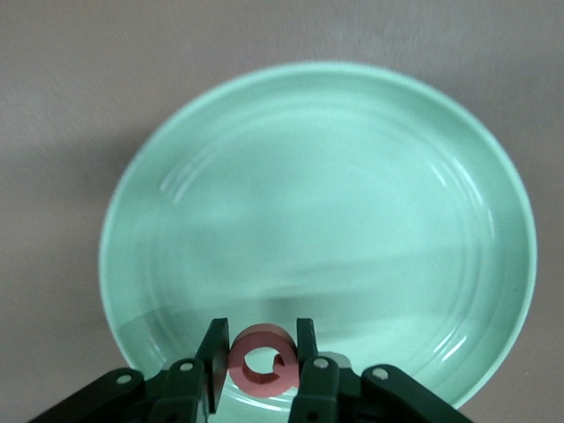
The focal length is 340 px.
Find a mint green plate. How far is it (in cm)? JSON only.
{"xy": [353, 194], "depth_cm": 16.4}
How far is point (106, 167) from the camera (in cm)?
16.6
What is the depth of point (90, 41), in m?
0.150
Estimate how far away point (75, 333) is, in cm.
19.2
